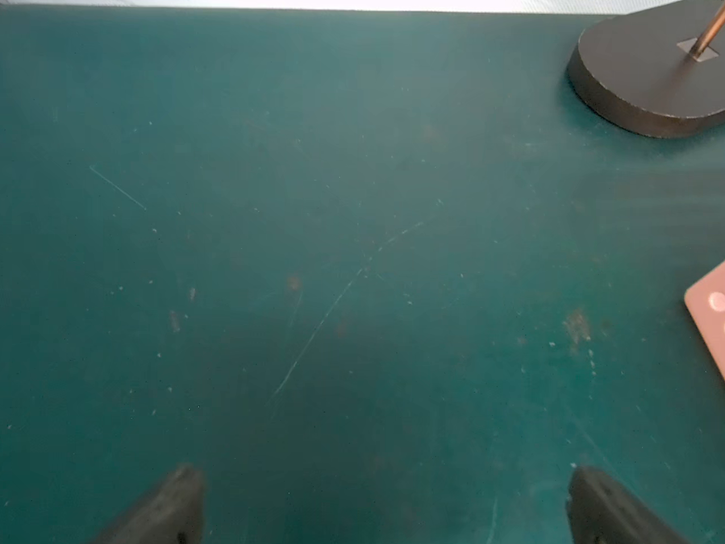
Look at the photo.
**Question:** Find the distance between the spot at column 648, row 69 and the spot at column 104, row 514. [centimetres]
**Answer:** 42.1 centimetres

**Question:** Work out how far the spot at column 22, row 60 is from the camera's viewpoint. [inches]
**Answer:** 12.2 inches

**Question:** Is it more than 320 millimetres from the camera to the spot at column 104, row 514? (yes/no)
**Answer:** no

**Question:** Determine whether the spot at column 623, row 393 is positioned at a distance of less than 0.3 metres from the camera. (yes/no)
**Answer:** yes

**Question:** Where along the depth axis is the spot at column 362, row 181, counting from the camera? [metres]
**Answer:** 0.253 metres

